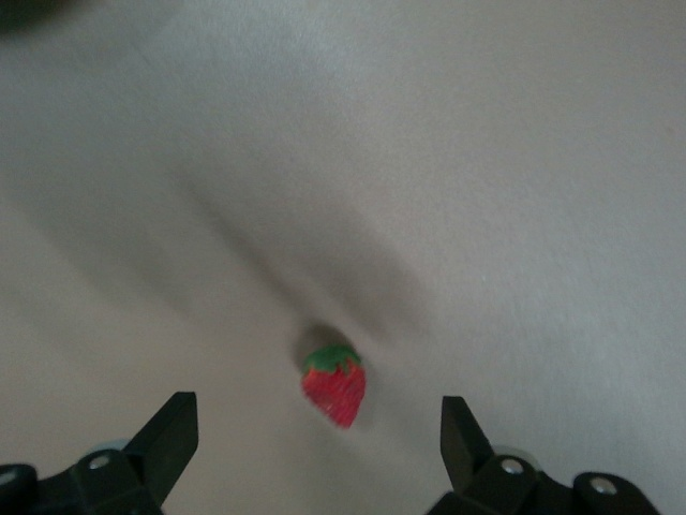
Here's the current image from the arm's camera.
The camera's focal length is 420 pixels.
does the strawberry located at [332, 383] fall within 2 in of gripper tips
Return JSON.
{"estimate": true}
